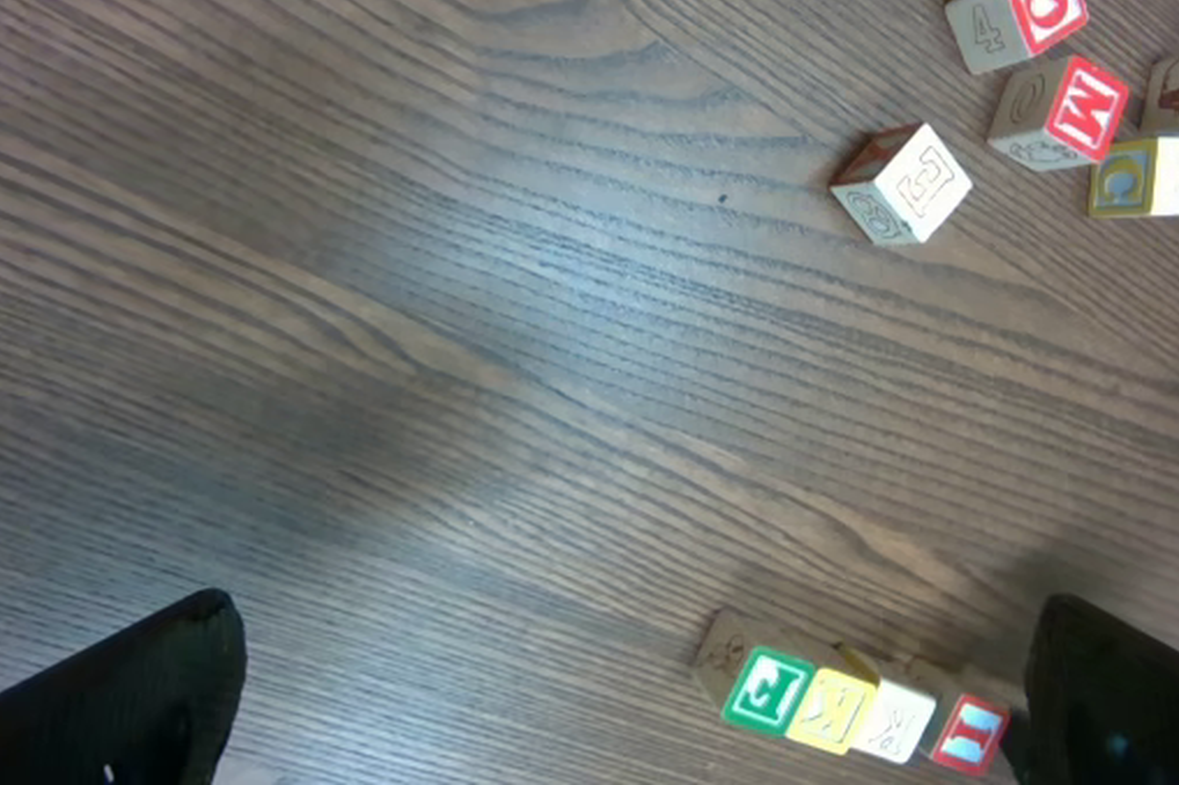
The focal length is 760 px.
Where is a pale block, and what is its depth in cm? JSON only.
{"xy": [904, 184], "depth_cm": 25.8}
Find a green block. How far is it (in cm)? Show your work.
Position in the image: (765, 700)
Endpoints: (751, 728), (784, 657)
Size in the image = sqrt((784 - 751)**2 + (728 - 657)**2) = 78 px
True size ~ 2.9 cm
Distance = focal length * true size / size in the image = 760 * 2.9 / 78 = 28.3 cm
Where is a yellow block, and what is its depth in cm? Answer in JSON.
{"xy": [837, 700], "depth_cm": 28.1}
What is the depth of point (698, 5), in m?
0.259
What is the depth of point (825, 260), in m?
0.287
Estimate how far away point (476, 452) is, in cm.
25.9
